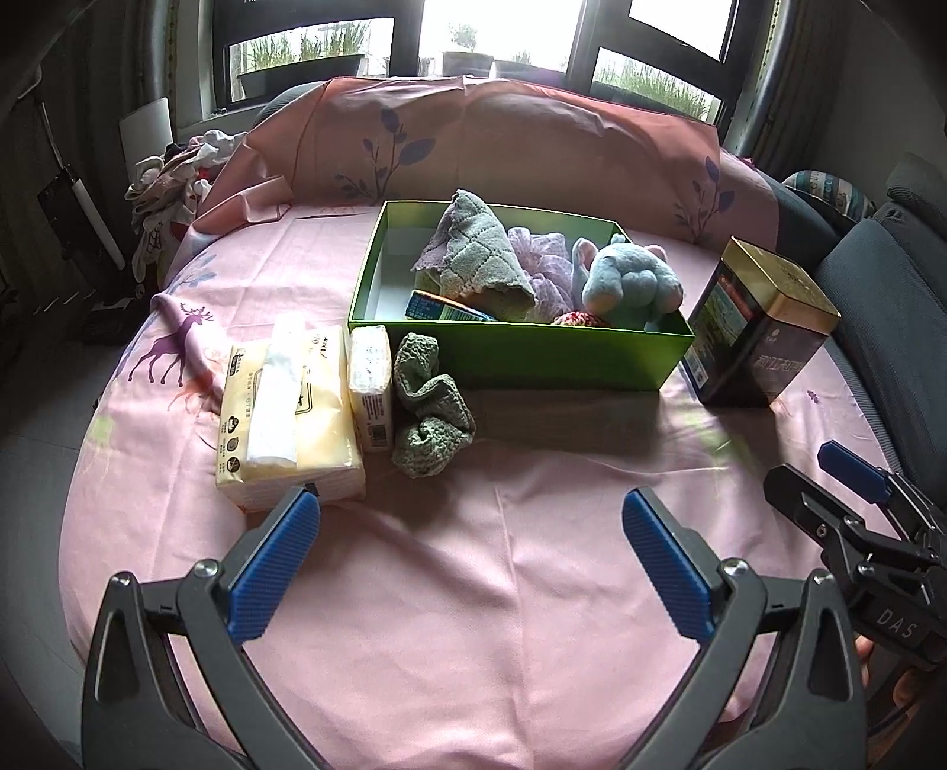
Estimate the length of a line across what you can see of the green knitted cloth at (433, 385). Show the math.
True span: about 8.4 cm
Opposite edges: (433, 474), (434, 338)
Span in pixels = sqrt((434 - 433)^2 + (474 - 338)^2) = 136 px
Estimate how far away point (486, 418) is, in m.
0.276
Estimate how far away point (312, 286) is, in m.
0.354
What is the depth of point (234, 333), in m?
0.299
